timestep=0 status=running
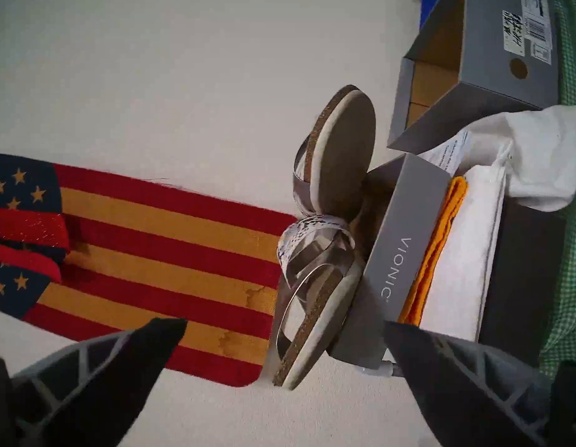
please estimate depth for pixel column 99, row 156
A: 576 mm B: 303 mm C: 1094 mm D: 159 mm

A: 576 mm

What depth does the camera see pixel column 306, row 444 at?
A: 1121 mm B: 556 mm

B: 556 mm

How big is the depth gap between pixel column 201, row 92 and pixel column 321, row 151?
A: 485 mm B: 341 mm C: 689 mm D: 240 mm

B: 341 mm

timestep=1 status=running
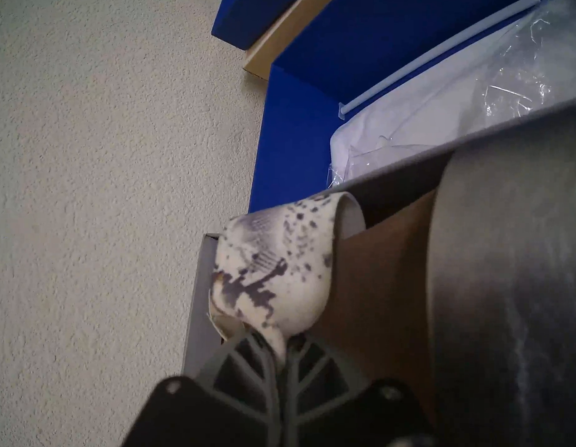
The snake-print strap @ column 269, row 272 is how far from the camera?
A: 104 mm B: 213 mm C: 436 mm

A: 104 mm

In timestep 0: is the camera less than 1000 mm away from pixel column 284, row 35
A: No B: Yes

B: Yes

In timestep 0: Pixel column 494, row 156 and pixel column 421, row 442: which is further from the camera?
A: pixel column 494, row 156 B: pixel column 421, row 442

B: pixel column 421, row 442

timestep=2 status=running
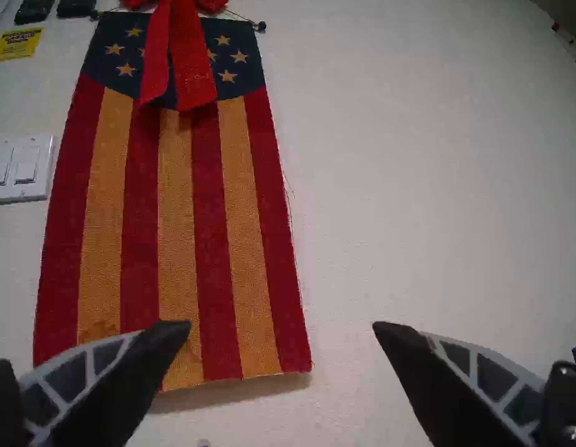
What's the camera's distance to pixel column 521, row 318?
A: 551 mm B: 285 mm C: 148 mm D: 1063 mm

A: 551 mm

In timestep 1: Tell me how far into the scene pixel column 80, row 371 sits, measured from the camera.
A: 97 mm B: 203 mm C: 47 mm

B: 203 mm

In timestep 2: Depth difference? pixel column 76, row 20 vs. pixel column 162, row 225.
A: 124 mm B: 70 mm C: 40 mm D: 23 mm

A: 124 mm

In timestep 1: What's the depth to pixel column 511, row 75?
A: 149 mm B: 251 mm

A: 149 mm

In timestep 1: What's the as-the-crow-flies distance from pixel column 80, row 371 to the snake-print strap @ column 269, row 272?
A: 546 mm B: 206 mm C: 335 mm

B: 206 mm

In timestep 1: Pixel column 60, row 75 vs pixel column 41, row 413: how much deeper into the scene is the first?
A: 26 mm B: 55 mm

B: 55 mm

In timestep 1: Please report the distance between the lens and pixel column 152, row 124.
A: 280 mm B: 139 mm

A: 280 mm

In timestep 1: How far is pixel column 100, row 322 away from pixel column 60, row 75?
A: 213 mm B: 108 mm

A: 213 mm

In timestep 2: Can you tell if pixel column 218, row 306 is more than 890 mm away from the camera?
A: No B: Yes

A: No

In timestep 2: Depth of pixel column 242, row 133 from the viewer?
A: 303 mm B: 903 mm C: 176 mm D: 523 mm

D: 523 mm

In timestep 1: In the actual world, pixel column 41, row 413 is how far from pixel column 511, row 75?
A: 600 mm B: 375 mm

B: 375 mm

